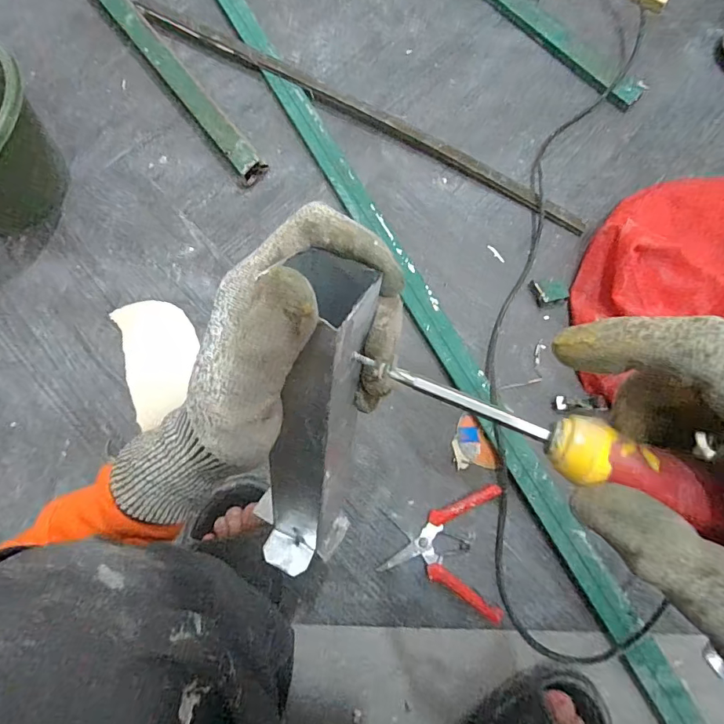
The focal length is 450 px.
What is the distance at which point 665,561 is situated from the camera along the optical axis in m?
0.148

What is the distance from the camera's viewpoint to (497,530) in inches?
22.47

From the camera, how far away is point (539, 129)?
64.8 centimetres

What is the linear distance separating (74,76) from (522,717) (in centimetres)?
106.5

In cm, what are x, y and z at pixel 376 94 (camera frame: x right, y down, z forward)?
(2.4, -42.8, 67.4)

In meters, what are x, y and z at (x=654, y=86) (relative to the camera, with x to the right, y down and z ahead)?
(0.464, -0.438, 0.654)

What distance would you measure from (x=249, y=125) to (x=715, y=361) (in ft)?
2.348

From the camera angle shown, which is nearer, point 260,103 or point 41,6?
point 260,103

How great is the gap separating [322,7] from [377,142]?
29.4 centimetres

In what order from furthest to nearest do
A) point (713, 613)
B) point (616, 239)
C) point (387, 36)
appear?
point (387, 36) → point (616, 239) → point (713, 613)

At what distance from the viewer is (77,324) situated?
0.638m

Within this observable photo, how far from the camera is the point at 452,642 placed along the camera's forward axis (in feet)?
1.837

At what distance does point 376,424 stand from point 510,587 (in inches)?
9.74

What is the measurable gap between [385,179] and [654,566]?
0.603m

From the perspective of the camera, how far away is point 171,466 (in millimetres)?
231

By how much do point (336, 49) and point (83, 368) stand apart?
24.81 inches

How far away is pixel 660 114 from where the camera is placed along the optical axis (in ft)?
2.126

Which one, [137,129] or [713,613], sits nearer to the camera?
[713,613]

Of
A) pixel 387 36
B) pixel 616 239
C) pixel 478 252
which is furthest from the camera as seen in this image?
pixel 387 36

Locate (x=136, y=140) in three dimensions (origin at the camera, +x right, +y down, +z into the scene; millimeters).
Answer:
(-353, -350, 685)

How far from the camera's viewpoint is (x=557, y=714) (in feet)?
1.679

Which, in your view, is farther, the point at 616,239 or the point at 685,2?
the point at 685,2

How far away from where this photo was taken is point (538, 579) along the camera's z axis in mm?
562
